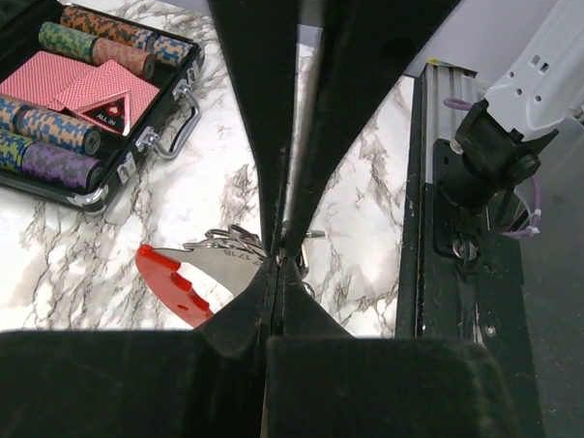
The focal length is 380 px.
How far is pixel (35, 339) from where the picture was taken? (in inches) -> 1.3 in
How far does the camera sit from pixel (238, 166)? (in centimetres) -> 47.0 cm
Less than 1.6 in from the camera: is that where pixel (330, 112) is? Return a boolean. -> false
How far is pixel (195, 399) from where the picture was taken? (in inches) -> 1.6 in
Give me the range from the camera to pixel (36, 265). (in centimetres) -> 36.0 cm
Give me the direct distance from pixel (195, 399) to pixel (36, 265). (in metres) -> 0.397 m
